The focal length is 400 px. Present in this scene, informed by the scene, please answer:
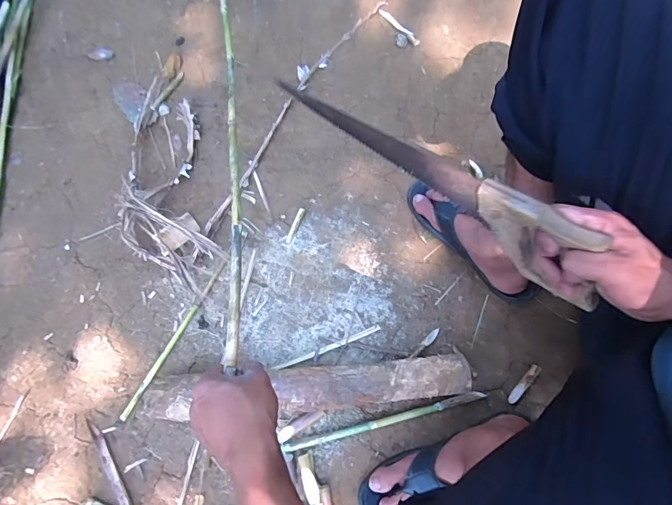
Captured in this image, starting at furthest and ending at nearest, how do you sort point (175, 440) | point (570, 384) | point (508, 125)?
point (175, 440), point (508, 125), point (570, 384)

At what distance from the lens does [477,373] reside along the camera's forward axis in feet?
2.137

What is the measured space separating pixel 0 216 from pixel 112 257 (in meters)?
0.260

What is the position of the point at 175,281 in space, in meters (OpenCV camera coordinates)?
(-0.296, 0.054, 0.729)

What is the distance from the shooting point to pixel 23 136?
0.837 m

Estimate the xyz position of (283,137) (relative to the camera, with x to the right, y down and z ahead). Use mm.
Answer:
(-109, -238, 818)

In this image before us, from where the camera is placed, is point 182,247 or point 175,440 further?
point 182,247

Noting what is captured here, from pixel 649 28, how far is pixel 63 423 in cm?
91.8

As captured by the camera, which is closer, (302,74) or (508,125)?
(508,125)

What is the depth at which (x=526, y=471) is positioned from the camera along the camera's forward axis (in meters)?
0.392

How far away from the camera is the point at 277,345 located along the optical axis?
681 millimetres

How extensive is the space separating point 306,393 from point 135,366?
312mm

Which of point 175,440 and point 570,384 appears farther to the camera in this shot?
point 175,440

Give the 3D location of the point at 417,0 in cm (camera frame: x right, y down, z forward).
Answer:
(19.3, -60.1, 94.5)

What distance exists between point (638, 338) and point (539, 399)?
0.948 ft

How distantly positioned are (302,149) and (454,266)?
1.236ft

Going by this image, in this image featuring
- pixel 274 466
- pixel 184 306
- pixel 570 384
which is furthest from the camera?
pixel 184 306

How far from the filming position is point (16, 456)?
2.111 feet

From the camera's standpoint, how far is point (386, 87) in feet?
2.765

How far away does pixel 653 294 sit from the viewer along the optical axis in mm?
301

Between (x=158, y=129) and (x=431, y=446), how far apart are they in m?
0.801

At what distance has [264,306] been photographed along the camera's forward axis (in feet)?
2.321

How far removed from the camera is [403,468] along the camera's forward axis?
0.576 meters
